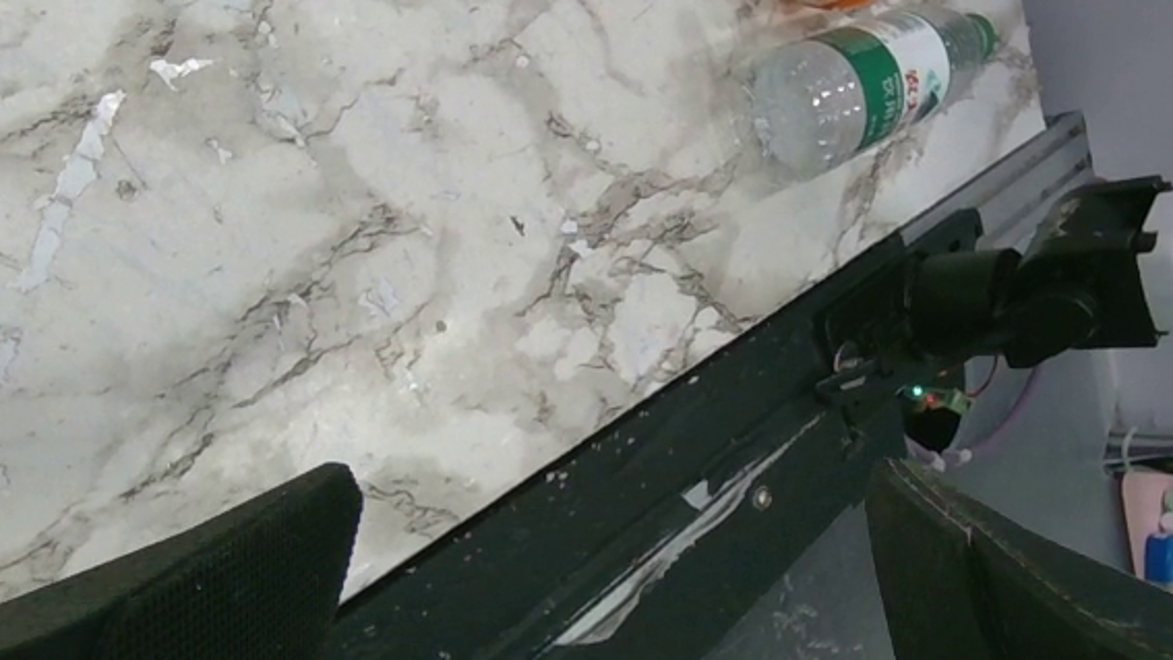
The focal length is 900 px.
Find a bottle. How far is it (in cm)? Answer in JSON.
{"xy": [867, 77], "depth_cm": 41.5}
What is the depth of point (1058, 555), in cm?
10.1
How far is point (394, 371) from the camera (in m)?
0.316
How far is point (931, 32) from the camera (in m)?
0.464
